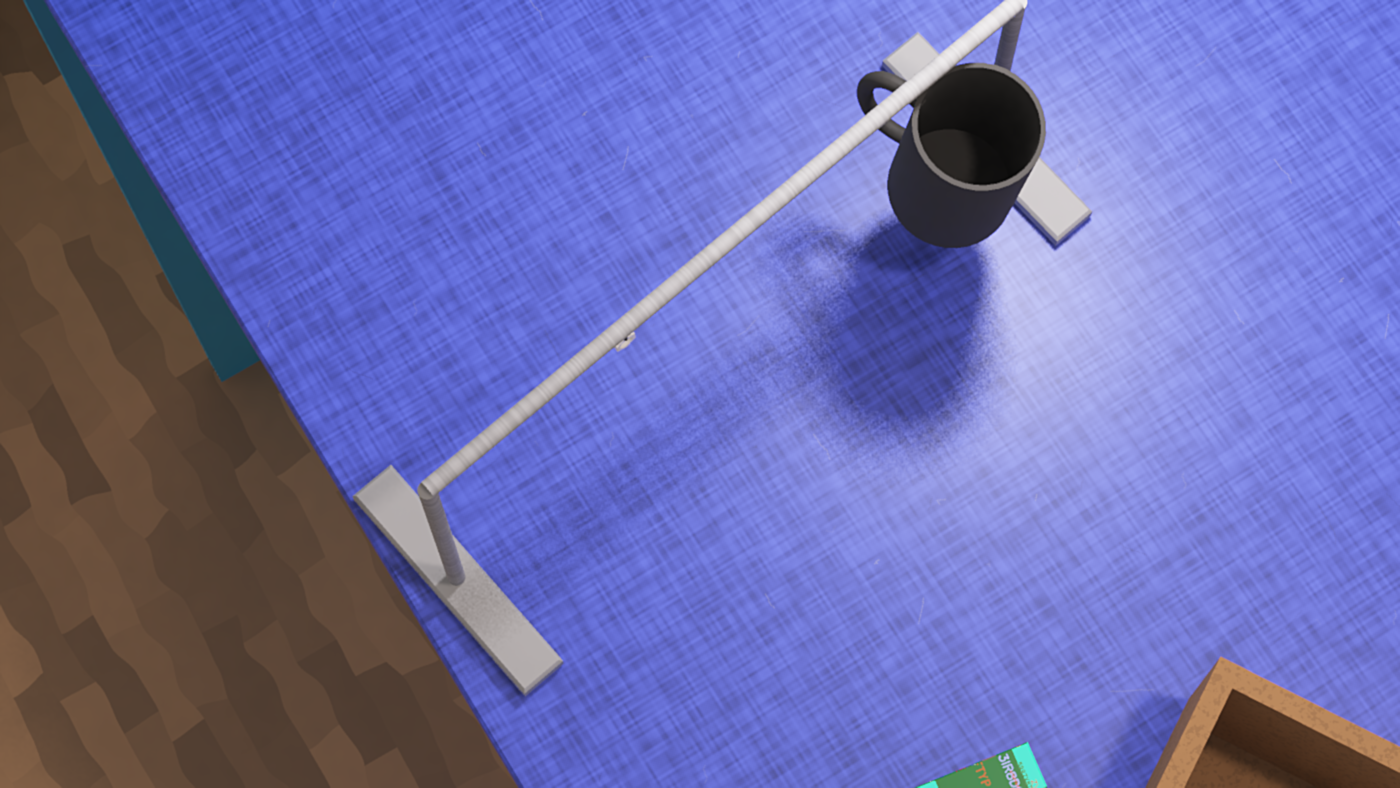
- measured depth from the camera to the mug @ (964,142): 1.82 m
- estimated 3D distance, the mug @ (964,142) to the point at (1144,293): 0.16 m
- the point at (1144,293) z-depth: 1.89 m
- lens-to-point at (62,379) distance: 2.79 m
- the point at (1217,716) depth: 1.69 m
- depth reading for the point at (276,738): 2.69 m
